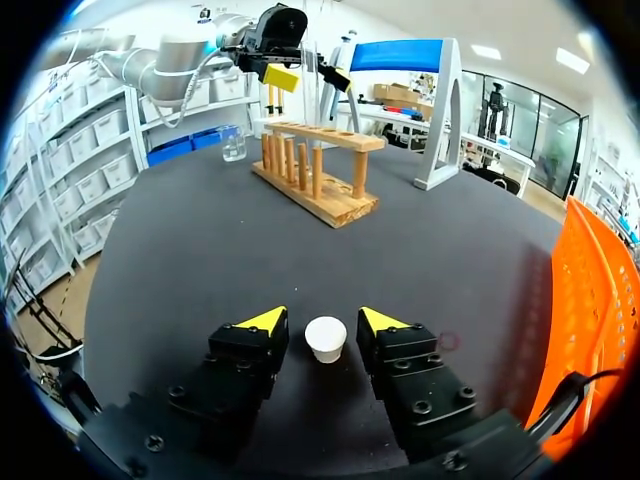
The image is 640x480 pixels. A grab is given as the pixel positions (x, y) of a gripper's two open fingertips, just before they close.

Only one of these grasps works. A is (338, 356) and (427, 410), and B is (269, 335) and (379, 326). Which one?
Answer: B

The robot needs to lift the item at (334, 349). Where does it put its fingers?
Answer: [[289, 345], [362, 345]]

